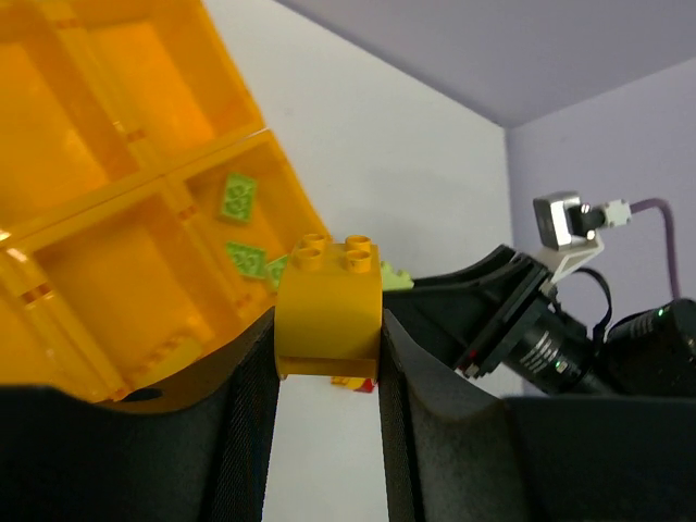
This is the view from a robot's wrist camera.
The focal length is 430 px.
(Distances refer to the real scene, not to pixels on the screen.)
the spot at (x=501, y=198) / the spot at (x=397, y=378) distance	816 millimetres
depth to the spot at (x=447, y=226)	708 millimetres
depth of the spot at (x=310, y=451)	487 millimetres
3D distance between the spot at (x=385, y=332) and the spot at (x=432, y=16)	584 millimetres
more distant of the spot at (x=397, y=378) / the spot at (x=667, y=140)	the spot at (x=667, y=140)
